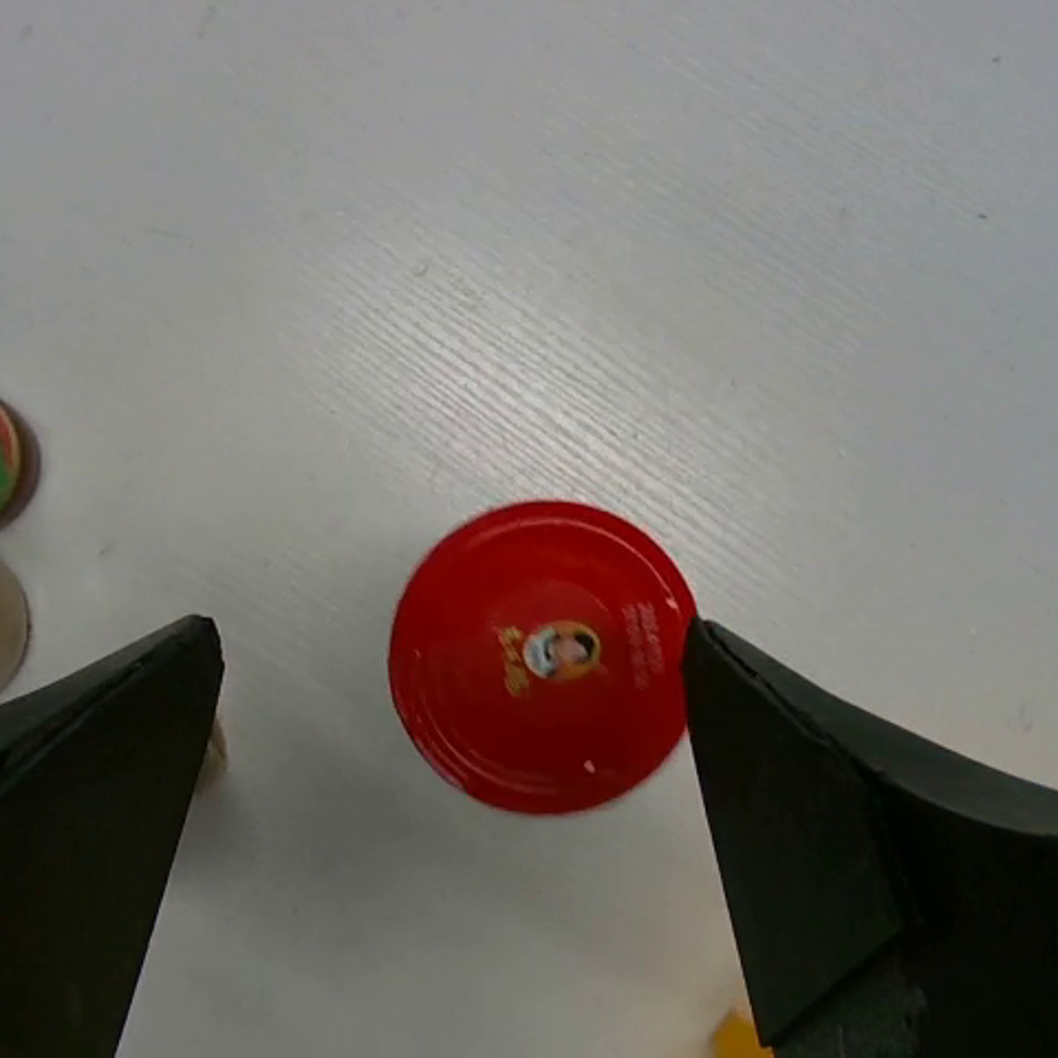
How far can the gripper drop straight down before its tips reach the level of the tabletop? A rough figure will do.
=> 16 cm
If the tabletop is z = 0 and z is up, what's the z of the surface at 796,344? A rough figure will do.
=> 0 cm
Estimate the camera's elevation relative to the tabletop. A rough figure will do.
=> 31 cm
